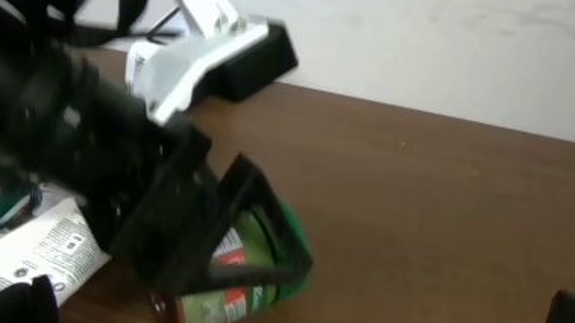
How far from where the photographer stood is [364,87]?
0.628 m

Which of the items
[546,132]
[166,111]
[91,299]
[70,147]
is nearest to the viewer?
[70,147]

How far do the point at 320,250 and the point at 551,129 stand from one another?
0.380 meters

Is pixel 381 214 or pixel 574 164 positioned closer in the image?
pixel 381 214

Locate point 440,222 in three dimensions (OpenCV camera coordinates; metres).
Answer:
(0.132, 0.052, 0.427)

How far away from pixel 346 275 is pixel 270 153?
0.566 feet

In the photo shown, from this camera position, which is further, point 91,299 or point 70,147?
point 91,299

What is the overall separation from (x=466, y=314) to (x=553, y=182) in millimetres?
236

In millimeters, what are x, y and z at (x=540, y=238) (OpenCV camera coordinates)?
(216, 65, 420)

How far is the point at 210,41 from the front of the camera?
0.786ft

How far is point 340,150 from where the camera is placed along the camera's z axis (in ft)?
1.683

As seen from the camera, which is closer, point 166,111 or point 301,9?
point 166,111

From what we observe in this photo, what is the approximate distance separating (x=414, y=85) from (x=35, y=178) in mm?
496

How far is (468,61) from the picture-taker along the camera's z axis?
0.581 metres

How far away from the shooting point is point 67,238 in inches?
11.78

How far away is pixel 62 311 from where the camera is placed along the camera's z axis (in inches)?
12.13

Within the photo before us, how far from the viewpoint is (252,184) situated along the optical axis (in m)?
0.211

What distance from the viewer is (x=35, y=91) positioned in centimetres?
18.8

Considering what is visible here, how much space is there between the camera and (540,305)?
354 mm

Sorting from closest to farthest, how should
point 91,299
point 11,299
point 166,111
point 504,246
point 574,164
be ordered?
point 11,299, point 166,111, point 91,299, point 504,246, point 574,164

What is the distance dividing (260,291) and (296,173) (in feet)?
0.640

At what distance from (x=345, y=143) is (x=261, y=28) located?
11.97 inches

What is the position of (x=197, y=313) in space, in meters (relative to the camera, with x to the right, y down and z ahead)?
(-0.046, 0.078, 0.257)
